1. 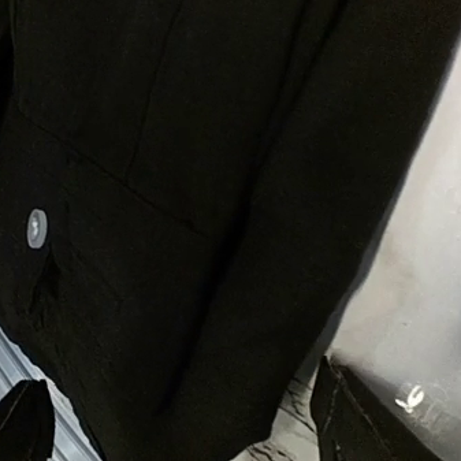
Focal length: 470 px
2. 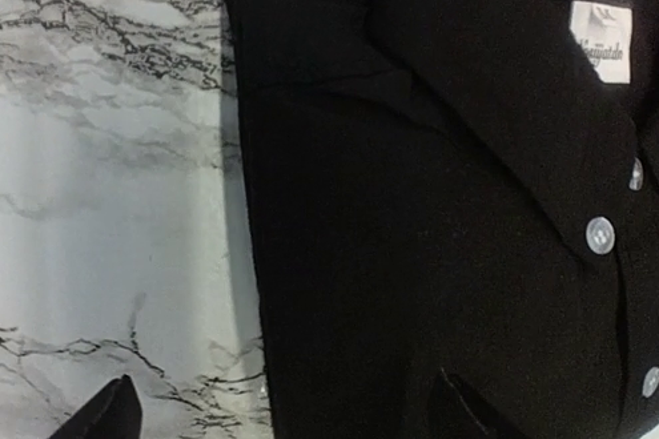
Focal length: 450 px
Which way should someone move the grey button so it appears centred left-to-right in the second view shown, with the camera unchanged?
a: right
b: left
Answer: b
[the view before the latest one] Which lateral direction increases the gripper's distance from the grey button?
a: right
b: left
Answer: a
